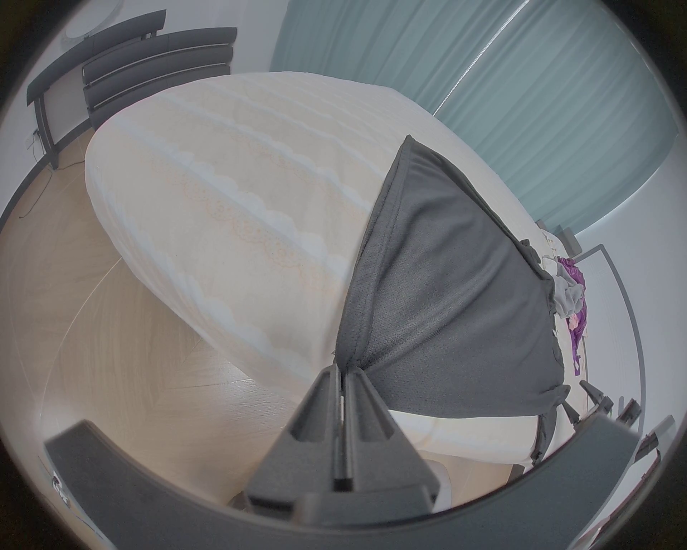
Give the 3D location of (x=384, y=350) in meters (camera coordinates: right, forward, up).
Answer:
(0.027, 0.117, -0.051)

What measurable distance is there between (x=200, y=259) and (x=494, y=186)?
947 mm

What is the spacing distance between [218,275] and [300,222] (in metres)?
0.069

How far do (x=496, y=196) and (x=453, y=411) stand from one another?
702 mm

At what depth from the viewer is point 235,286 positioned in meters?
0.105

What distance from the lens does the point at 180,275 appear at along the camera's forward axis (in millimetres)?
101

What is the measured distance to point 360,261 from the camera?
0.137 meters

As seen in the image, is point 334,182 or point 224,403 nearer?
point 334,182

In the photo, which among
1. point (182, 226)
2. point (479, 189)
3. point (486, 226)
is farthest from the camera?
point (479, 189)

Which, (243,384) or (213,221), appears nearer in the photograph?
(213,221)

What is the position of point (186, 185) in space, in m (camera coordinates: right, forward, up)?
(-0.123, 0.110, 0.070)

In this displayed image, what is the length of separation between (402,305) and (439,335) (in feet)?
0.145

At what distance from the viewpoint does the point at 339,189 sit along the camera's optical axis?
167 millimetres

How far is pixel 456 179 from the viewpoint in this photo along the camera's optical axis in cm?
29.9

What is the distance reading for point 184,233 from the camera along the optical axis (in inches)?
3.99

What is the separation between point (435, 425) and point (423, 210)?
22.0 centimetres

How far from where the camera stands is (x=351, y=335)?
11.0 cm

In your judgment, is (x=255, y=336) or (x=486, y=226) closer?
(x=255, y=336)

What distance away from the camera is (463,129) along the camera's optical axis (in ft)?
3.340

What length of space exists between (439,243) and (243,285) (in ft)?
0.619

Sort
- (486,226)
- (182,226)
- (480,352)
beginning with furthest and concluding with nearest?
(486,226) → (480,352) → (182,226)

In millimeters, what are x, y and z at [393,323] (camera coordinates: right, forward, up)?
(36, 127, -35)

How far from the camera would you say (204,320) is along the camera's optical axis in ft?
0.362
